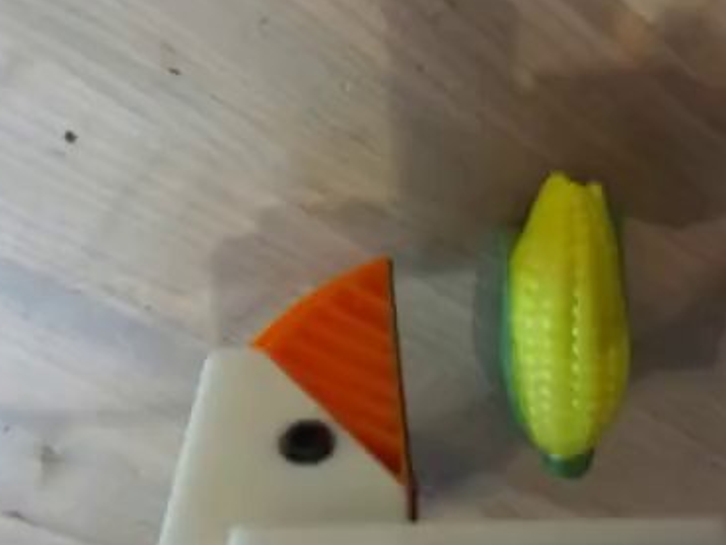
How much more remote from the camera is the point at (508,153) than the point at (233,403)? approximately 7.2 cm
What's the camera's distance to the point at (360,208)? approximately 20.4 cm
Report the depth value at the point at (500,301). approximately 22.0 cm
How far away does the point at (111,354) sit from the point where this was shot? approximately 21.3 cm
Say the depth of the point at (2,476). approximately 22.5 cm
